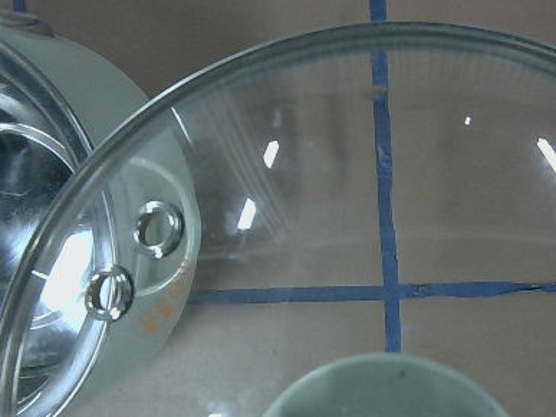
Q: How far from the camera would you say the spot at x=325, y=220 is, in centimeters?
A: Its depth is about 43.2 centimeters.
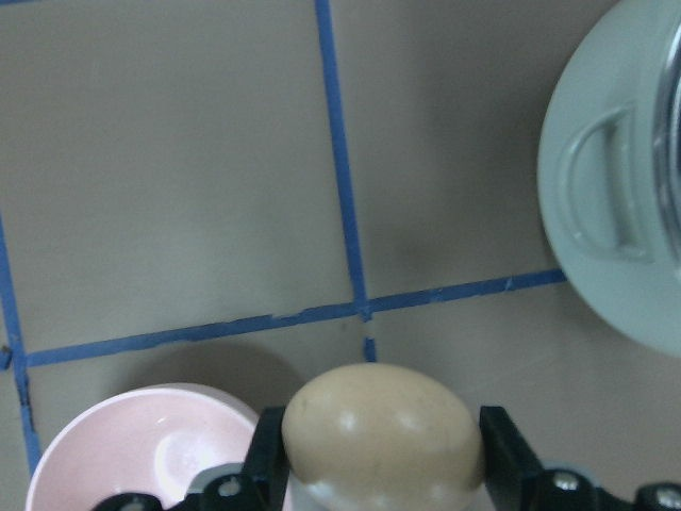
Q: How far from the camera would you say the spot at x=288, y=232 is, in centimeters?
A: Its depth is about 34.0 centimeters.
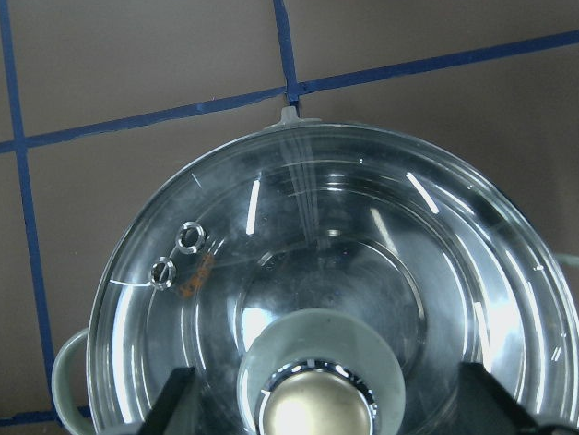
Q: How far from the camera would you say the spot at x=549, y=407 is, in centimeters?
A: Its depth is about 19.9 centimeters.
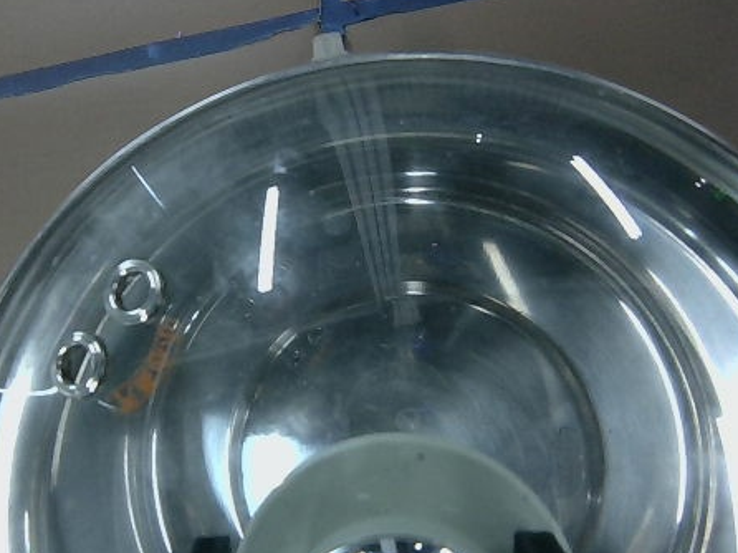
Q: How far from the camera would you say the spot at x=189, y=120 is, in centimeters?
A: Its depth is about 19.5 centimeters.
